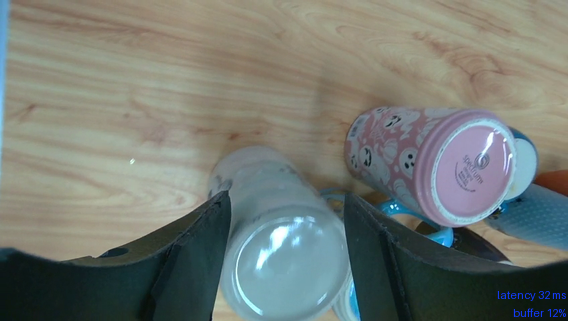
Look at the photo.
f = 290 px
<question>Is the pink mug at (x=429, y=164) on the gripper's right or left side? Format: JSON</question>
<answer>{"result": "right"}</answer>
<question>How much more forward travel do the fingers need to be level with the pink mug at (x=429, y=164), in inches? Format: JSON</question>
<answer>{"result_in": 1.5}</answer>
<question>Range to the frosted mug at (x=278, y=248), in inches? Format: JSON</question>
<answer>{"result_in": 5.7}</answer>
